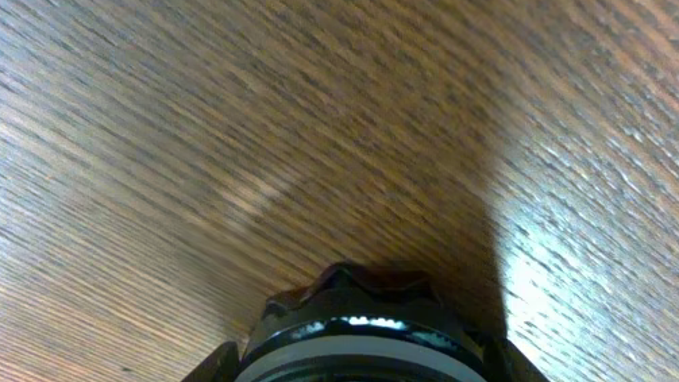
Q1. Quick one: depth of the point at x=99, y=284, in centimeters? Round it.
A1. roughly 9 cm

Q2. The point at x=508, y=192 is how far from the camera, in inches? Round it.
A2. roughly 3 in

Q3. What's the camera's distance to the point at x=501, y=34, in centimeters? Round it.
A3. roughly 7 cm

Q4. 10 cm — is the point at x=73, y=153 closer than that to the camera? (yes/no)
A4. yes

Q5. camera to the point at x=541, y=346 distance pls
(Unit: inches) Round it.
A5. roughly 4 in

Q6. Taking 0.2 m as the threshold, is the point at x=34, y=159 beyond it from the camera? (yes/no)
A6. no

